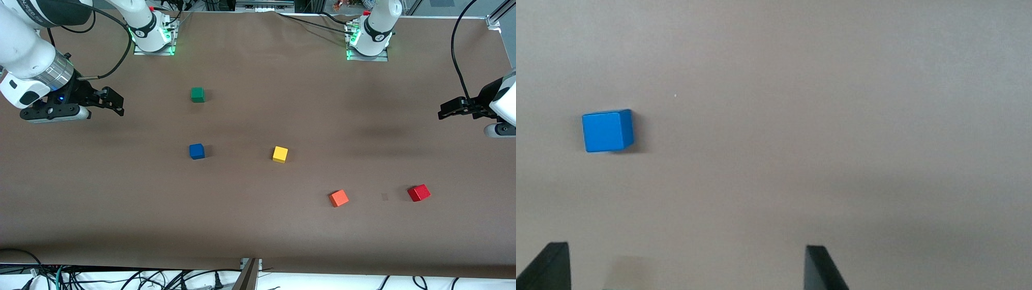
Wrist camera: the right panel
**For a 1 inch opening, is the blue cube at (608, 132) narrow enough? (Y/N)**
N

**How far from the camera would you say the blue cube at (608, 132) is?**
19.8 inches

